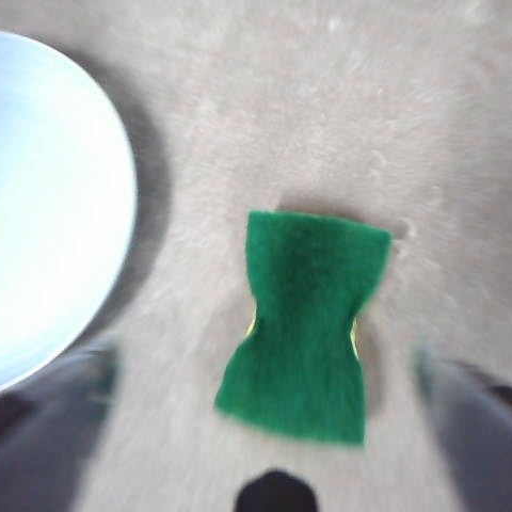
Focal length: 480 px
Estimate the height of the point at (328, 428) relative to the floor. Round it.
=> 0.03 m
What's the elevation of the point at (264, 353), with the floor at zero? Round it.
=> 0.03 m
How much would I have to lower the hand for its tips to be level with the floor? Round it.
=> 0.12 m
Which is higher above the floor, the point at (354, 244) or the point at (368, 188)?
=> the point at (354, 244)
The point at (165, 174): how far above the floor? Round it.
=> 0.00 m
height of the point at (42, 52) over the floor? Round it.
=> 0.03 m
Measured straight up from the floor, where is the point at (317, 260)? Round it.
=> 0.04 m
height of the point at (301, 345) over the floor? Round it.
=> 0.04 m
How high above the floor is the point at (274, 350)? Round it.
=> 0.03 m
